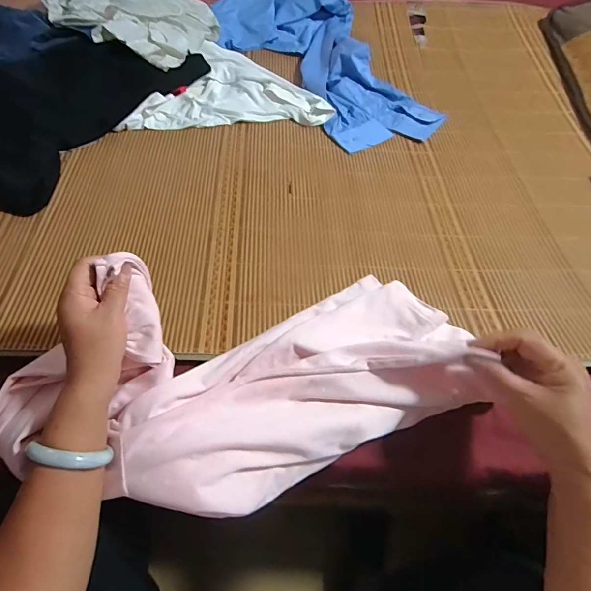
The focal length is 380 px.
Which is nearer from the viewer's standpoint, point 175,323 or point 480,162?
point 175,323

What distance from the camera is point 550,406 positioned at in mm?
361

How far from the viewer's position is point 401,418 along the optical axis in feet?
1.47

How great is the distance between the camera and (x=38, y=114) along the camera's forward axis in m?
0.65

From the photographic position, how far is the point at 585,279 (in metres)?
0.58

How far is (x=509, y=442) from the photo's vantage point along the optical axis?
0.48 m

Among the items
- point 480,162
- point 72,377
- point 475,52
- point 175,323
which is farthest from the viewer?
point 475,52

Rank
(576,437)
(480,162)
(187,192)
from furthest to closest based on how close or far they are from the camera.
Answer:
(480,162)
(187,192)
(576,437)

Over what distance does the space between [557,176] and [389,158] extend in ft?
1.00

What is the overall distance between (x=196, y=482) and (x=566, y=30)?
4.034 ft

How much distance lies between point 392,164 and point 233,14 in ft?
1.82

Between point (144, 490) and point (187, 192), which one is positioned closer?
point (144, 490)

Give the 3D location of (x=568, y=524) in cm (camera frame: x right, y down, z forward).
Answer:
(22.1, 18.8, 34.9)

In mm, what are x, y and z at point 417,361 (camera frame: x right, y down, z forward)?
(124, 68, 418)

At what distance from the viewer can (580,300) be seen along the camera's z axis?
0.56m

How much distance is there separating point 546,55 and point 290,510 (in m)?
1.16

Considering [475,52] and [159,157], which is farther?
[475,52]

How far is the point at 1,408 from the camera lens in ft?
1.19

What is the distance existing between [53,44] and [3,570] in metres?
0.83

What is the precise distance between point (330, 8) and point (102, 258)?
2.947 ft

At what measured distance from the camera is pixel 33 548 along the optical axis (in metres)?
0.30

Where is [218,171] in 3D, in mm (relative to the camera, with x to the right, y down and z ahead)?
(-139, -217, 636)

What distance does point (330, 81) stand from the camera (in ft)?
2.61
